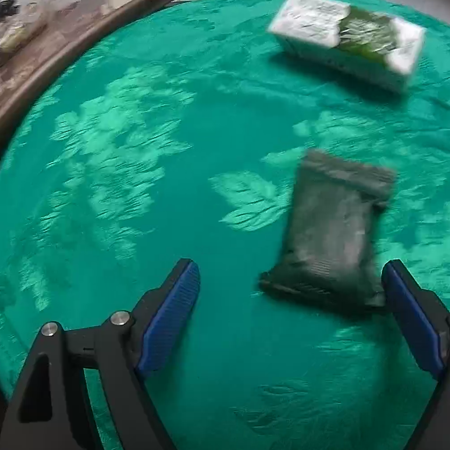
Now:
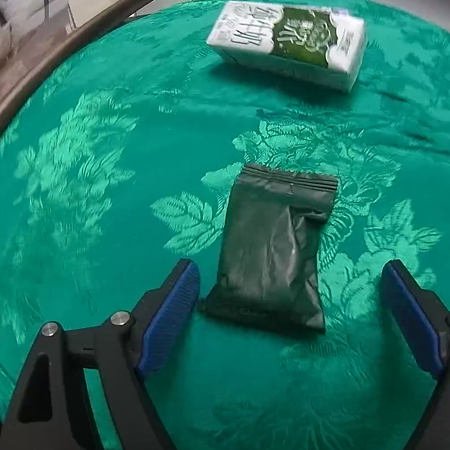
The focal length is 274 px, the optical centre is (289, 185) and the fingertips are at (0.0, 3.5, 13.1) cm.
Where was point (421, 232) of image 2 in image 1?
out of view
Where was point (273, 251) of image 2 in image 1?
[341, 232]
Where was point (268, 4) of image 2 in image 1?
[332, 1]
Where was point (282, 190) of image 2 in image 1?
[344, 177]
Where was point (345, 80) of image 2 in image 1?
[402, 83]
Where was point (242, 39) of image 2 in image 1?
[307, 30]
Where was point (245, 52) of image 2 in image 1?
[308, 44]
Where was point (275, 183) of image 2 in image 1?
[338, 169]
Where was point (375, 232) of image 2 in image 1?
[427, 226]
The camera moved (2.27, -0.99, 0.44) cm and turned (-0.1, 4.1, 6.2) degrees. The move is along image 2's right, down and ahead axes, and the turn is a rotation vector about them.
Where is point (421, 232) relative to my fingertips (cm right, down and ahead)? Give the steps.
Same point in image 1: out of view, so can't triangulate
Depth by eye ≈ 13.7 cm
Right of the camera ≈ 7.3 cm
Down from the camera ≈ 2.5 cm
From the fingertips = (right, down, depth) − fingertips = (7.3, 2.5, 13.7) − (0.0, 3.5, 13.1) = (7.3, -1.0, 0.6) cm
Is that point where the fingertips would close? no
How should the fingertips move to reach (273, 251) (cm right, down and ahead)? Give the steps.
Same point in image 1: (341, 232)
Lens distortion: small
Corrected for the turn = (341, 232) rotated by (0.1, -4.1, -6.2) degrees = (326, 226)
Disparity in x = 326 − 273 = 53 px
Pixels from centre = 326 − 289 = 37 px
Depth = (focal length × move right − pixels from centre × move ahead) ÷ disparity = (274 × 2.27 − 37 × 0.44) ÷ 53 = (621.98 − 16.28) ÷ 53 = 605.7 ÷ 53 = 11.4 cm
Right of the camera = (x − centre x) × depth ÷ focal length = (273 − 289) × 11.4 ÷ 274 = -0.7 cm
Down from the camera = (y − centre y) × depth ÷ focal length = (251 − 185) × 11.4 ÷ 274 = 2.7 cm
From the fingertips = (right, down, depth) − fingertips = (-0.7, 2.7, 11.4) − (0.0, 3.5, 13.1) = (-0.7, -0.8, -1.7) cm
Is that point where the fingertips would close? maybe
